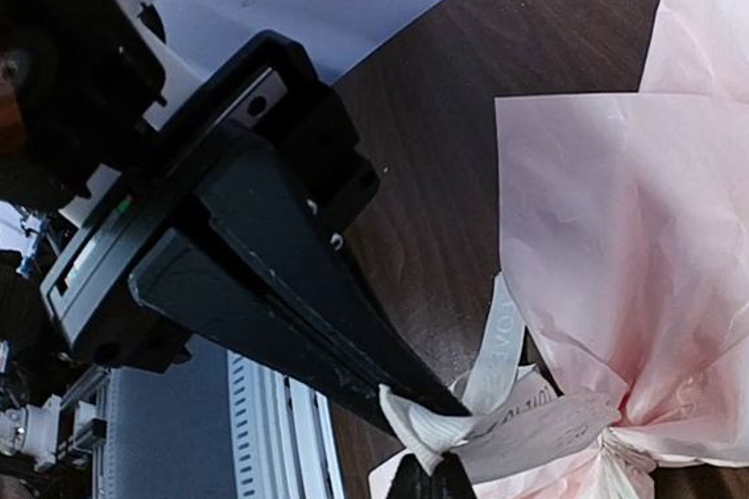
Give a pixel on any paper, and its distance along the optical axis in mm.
(682, 222), 183 mm

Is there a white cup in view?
no

